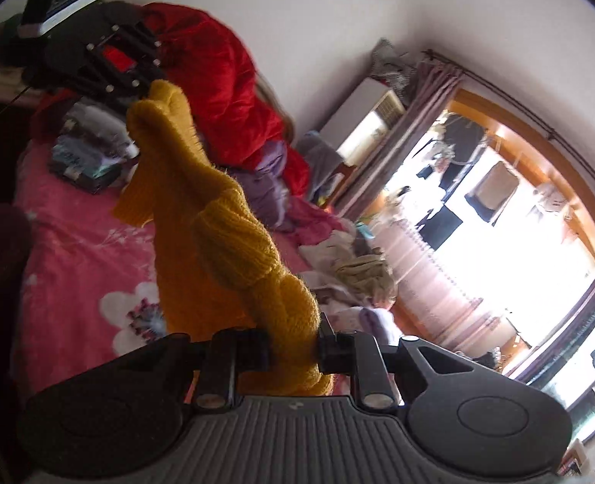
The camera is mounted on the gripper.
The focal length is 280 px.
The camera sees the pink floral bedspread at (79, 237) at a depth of 393 millimetres.
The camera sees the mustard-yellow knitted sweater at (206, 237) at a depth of 104 millimetres.
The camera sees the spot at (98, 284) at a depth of 372 millimetres.
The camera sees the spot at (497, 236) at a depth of 2495 millimetres.
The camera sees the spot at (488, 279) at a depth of 2525 millimetres.
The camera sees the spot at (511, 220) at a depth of 2422 millimetres.
